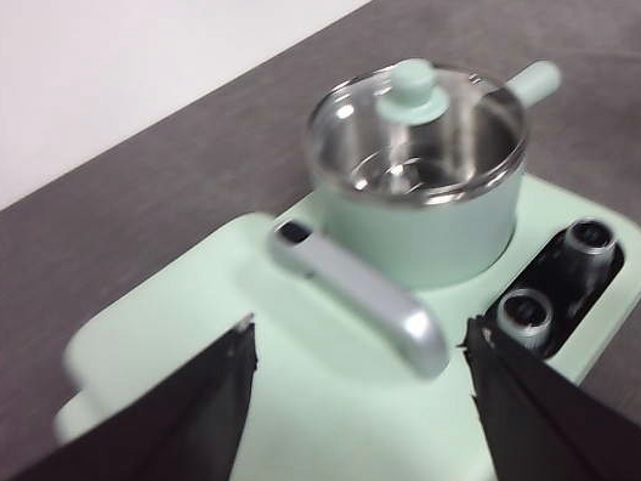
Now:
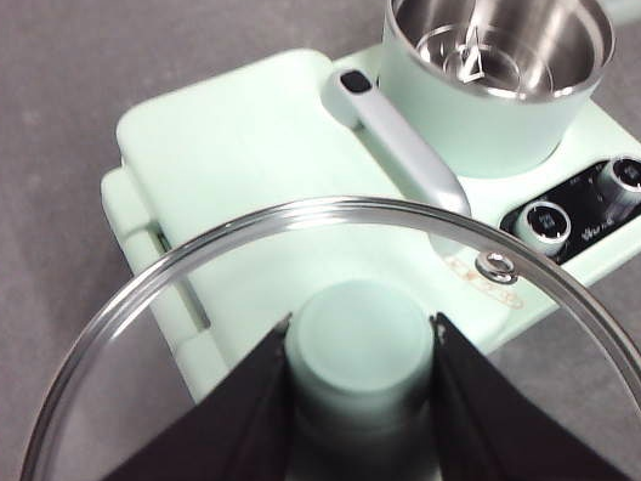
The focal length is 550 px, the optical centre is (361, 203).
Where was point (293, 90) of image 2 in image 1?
[239, 257]
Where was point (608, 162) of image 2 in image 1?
[566, 231]
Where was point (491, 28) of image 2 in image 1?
[412, 142]
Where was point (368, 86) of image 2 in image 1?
[307, 233]
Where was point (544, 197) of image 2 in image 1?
[516, 285]
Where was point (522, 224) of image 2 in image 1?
[502, 321]
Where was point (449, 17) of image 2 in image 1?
[371, 145]
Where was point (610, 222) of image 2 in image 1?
[590, 291]
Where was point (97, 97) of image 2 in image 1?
[57, 322]
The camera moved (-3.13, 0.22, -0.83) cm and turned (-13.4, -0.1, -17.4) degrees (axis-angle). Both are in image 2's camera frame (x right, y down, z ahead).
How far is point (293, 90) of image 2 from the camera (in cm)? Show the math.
In image 1: (239, 257)
Lens distortion: small
With the camera's turn undone = (239, 257) rotated by (13.4, 0.1, 17.4) degrees = (247, 90)
Shift in x = 247 - 293 = -46 px
Pixels from centre = 247 - 361 = -114 px
Depth = (focal length · move right - pixels from centre · move ahead) / shift = (550 · (-3.13) - (-114) · (-0.83)) / (-46) = (-1721.5 - 94.62) / (-46) = -1816.12 / (-46) = 39.5 cm
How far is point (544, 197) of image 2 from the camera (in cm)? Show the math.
In image 1: (516, 285)
Lens distortion: small
With the camera's turn undone = (516, 285) rotated by (13.4, 0.1, 17.4) degrees = (503, 200)
Shift in x = 503 - 544 = -41 px
Pixels from centre = 503 - 361 = 142 px
Depth = (focal length · move right - pixels from centre · move ahead) / shift = (550 · (-3.13) - 142 · (-0.83)) / (-41) = (-1721.5 - (-117.86)) / (-41) = -1603.64 / (-41) = 39.1 cm
